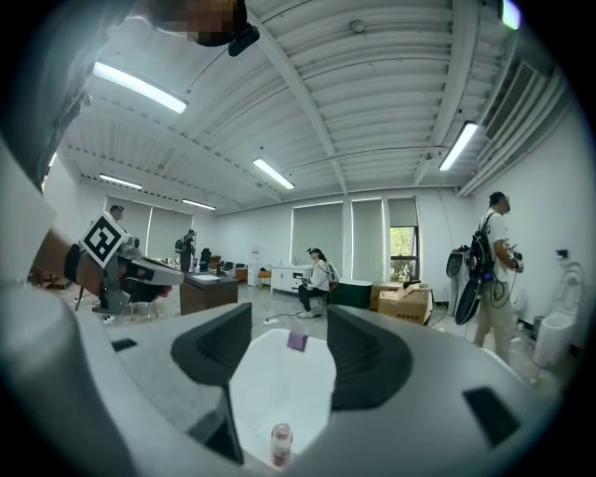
camera-to-spot at pixel (285,183) distance = 2.71 meters
true distance the spot at pixel (285,183) to the spot at pixel (365,269) = 2.72 meters
depth at the spot at pixel (318,208) = 3.90 meters
the spot at pixel (370,191) depth from viewpoint = 3.23 meters
3D distance between the spot at pixel (410,228) and the spot at pixel (318,208) = 2.43 meters
range to the spot at pixel (410,228) = 2.83 meters
